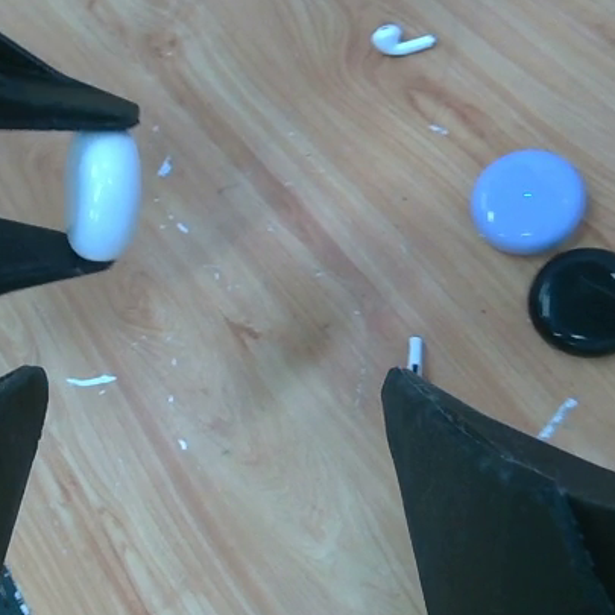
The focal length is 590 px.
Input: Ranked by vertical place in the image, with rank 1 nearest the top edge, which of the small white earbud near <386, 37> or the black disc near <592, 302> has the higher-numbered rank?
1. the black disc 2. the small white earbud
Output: 1.
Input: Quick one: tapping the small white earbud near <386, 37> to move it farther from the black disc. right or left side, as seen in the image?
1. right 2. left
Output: 1.
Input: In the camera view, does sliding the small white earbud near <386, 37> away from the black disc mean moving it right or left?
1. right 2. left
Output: 2.
